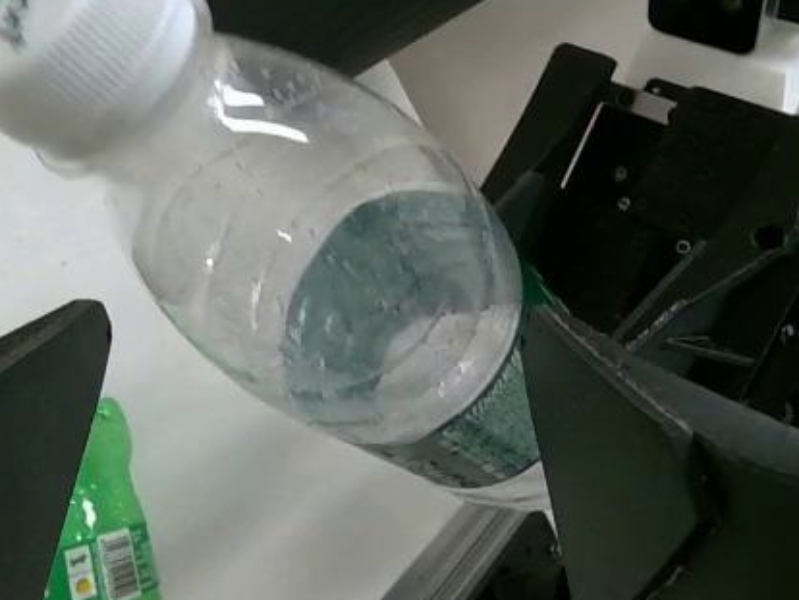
Query: What is the Euclidean distance from the gripper fingertips to the bottle near 307,236 in millimeters?
Result: 18 mm
Query: Give me the fingertip distance to the dark green label near 103,573. (in millimeters)
Result: 253 mm
